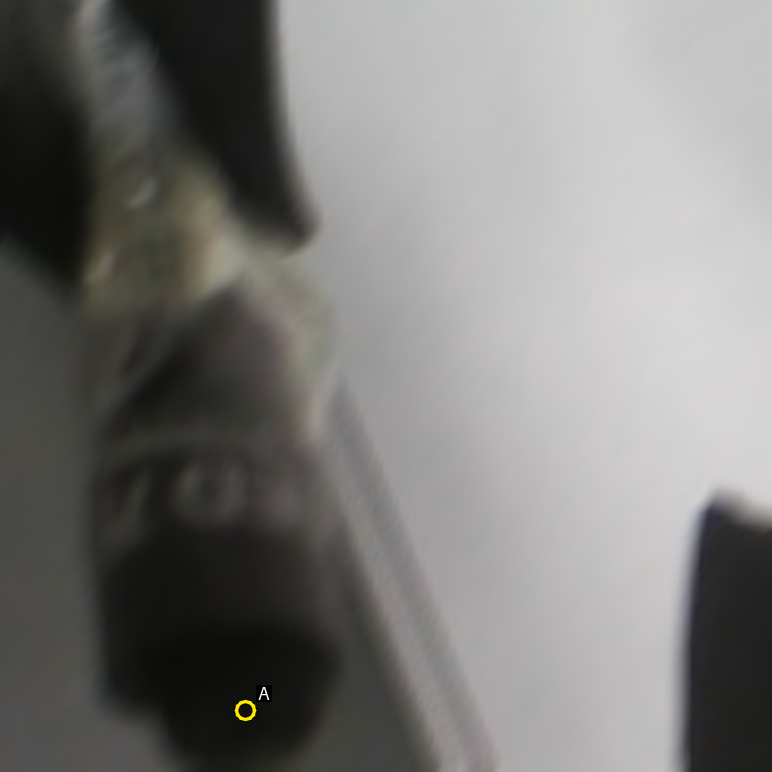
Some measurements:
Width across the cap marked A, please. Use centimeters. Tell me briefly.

Approximately 1.3 cm.

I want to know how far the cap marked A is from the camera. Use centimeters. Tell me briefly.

Approximately 11.9 cm.

